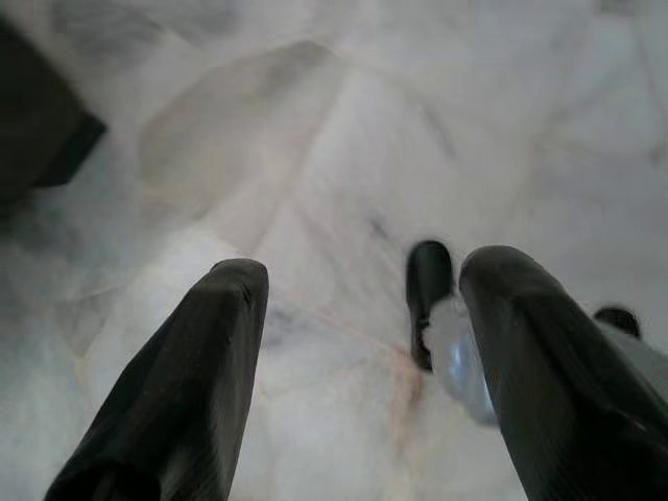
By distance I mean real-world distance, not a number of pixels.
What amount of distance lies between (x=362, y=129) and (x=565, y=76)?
0.321 m

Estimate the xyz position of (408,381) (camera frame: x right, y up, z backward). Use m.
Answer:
(0.120, -0.213, -0.681)

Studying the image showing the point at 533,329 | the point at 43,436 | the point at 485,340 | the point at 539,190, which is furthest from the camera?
the point at 43,436

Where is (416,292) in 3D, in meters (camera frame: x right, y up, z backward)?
(0.114, -0.059, -0.581)

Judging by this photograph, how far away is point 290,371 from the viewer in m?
0.695

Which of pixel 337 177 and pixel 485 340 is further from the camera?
pixel 337 177

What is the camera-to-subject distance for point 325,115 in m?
0.680

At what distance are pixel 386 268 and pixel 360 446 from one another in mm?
297

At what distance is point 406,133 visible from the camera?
66.9cm

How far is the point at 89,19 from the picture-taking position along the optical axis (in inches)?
35.29

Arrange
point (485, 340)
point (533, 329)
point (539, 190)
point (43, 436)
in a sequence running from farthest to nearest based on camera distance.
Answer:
point (43, 436)
point (539, 190)
point (485, 340)
point (533, 329)

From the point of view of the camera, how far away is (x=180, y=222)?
2.349 feet

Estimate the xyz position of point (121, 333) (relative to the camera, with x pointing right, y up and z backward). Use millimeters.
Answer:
(-365, -142, -719)

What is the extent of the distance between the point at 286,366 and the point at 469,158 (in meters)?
0.448

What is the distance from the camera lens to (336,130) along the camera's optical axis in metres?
0.679

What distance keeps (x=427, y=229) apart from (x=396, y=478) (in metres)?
0.413

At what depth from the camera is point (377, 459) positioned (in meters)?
0.690

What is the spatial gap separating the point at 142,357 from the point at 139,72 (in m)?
0.946

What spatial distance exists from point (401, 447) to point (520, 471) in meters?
0.677

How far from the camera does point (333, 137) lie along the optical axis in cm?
68.0

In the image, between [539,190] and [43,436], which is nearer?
[539,190]

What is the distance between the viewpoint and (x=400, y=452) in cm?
68.6

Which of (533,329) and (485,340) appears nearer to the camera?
(533,329)
